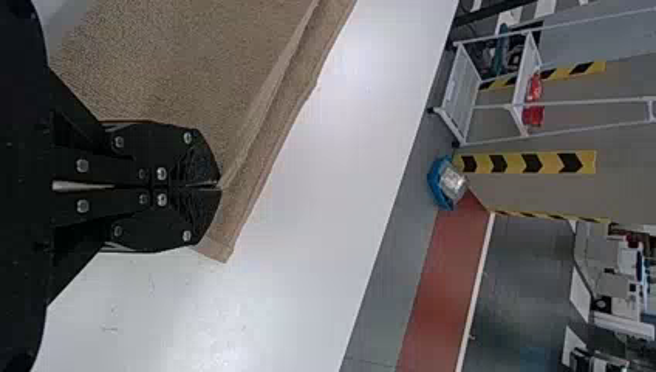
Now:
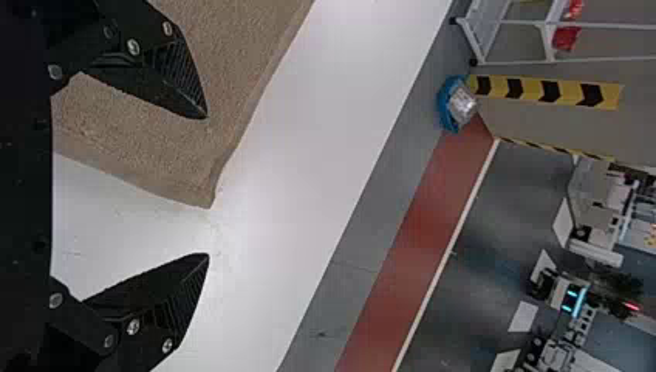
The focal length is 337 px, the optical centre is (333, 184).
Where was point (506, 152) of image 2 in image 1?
[503, 226]
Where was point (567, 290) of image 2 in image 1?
[606, 371]
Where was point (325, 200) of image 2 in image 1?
[341, 269]
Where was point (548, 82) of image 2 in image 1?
[528, 155]
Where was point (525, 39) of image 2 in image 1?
[498, 120]
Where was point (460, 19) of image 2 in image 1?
[437, 108]
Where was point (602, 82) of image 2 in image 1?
[577, 150]
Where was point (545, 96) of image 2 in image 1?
[528, 168]
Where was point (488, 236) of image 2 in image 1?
[504, 315]
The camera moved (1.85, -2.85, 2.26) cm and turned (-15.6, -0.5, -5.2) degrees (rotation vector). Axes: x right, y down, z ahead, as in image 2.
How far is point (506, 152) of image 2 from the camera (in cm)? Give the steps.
Same point in image 1: (503, 226)
Lens distortion: small
With the camera's turn undone = (503, 226) rotated by (15.6, 0.5, 5.2) degrees = (506, 149)
Parallax in y = 149 − 152 = -3 px, too small to triangulate
Depth by eye ≈ 314.8 cm
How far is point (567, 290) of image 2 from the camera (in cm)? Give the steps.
Same point in image 1: (606, 371)
Lens distortion: small
With the camera's turn undone = (606, 371) rotated by (15.6, 0.5, 5.2) degrees = (568, 286)
Parallax in y = 286 − 290 = -4 px, too small to triangulate
Depth by eye ≈ 549.5 cm
